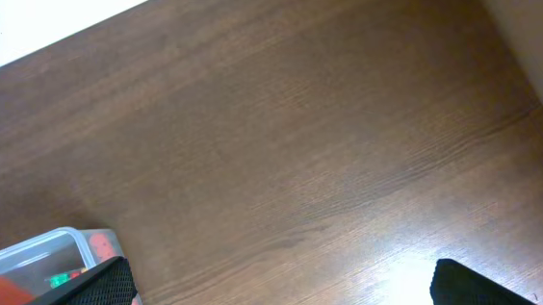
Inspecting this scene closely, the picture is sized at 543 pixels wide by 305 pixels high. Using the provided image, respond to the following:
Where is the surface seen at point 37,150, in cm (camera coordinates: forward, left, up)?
(45.4, 33.6, 0.3)

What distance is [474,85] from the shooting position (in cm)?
45.8

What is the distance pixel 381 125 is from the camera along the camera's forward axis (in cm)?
45.2

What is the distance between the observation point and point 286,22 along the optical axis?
476 millimetres

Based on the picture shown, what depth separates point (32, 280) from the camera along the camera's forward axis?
1.404 feet

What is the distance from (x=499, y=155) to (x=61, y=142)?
63.6 centimetres

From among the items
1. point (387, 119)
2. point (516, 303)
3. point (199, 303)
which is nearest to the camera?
point (516, 303)

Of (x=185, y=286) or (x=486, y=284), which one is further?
(x=185, y=286)

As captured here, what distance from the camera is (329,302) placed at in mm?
420

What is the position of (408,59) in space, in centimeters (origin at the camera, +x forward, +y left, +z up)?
(46.5, -20.7, 14.1)

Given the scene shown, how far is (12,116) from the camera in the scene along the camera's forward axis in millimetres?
461

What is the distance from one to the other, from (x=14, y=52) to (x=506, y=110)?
2.373ft

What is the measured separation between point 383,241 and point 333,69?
25.9 cm

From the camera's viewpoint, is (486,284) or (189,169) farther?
(189,169)

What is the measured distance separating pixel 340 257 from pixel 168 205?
25.0 centimetres

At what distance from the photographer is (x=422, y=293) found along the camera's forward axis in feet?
1.378

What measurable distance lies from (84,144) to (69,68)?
0.118 m

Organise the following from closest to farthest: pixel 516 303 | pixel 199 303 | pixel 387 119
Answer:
pixel 516 303
pixel 199 303
pixel 387 119

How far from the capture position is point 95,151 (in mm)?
452

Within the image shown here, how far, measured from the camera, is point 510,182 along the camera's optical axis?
0.438 metres

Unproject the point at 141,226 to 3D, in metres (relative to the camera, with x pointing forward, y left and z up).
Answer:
(0.437, 0.182, -0.104)

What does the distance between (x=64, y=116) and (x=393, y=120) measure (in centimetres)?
47.9
